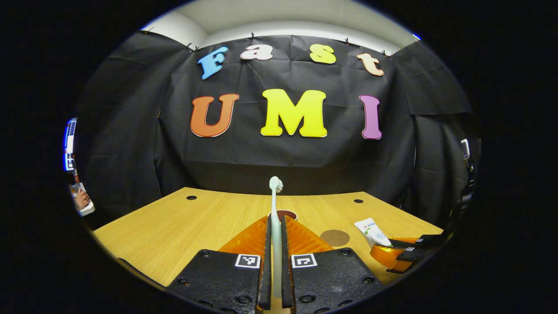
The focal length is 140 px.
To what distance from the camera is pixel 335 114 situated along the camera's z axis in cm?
66.3

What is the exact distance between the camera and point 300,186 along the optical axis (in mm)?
702

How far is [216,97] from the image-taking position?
0.685 meters

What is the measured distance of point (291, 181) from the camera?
69.4 cm

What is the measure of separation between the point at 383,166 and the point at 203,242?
0.915 m

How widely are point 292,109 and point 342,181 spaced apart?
0.510 meters

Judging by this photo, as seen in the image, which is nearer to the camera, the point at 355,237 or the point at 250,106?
the point at 355,237

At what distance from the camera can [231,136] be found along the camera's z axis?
0.683 m

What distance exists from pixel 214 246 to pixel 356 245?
0.377 metres

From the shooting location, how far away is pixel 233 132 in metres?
0.683

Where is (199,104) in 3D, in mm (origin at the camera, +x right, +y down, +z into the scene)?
(-470, -380, 681)

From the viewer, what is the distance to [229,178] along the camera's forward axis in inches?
27.37

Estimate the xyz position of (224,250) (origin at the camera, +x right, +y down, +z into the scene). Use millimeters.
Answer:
(-33, 64, 65)

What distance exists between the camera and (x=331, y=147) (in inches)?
26.35

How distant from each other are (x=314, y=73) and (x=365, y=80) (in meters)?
0.379

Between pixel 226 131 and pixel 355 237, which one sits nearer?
pixel 355 237
